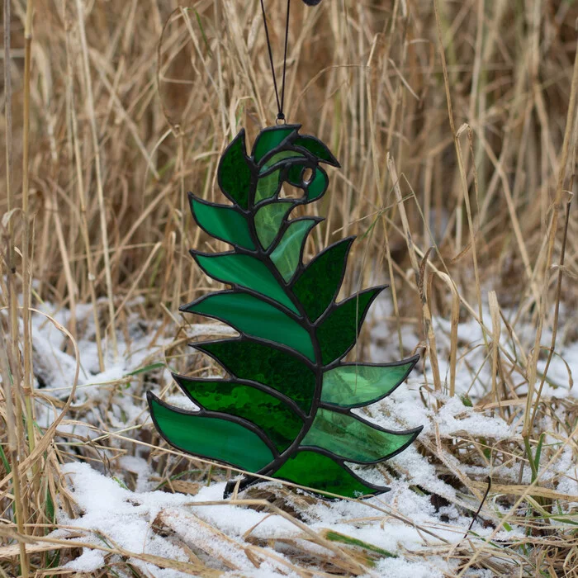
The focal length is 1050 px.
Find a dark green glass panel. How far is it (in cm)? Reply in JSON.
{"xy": [254, 319], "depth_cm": 78.8}
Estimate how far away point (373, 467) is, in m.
0.82
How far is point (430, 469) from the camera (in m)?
0.81
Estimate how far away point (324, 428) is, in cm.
80.1
